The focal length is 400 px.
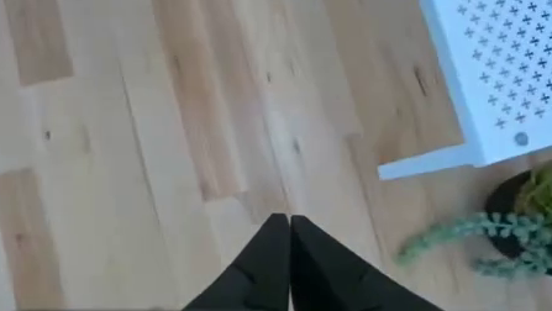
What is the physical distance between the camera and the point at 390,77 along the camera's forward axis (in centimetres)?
43.7

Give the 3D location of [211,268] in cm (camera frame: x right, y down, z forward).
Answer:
(-5.9, 10.3, 36.2)

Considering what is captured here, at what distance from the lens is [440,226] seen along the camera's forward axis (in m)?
0.418

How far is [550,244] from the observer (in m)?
0.366

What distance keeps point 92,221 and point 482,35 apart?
0.338 metres

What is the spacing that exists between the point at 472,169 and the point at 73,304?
409 mm

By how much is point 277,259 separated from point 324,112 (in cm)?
34.6

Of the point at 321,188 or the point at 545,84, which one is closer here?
the point at 545,84

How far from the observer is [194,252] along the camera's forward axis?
1.186 feet

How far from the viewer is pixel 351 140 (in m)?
0.414

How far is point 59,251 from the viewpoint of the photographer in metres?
0.337

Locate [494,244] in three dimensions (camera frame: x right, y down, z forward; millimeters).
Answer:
(218, 90, 415)

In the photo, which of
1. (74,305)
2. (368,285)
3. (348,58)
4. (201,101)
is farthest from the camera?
(348,58)

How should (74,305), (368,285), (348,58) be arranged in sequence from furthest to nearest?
(348,58) > (74,305) > (368,285)

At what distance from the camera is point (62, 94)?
1.185ft

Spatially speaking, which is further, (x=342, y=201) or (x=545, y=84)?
(x=342, y=201)

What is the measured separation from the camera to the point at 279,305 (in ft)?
0.201

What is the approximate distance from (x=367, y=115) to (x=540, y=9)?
16.9cm

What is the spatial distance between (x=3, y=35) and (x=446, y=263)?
47.8 centimetres

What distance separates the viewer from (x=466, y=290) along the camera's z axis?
40.8 cm

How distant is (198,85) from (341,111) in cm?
14.6

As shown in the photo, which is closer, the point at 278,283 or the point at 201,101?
the point at 278,283

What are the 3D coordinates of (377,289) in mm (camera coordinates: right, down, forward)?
(16, 22, 66)
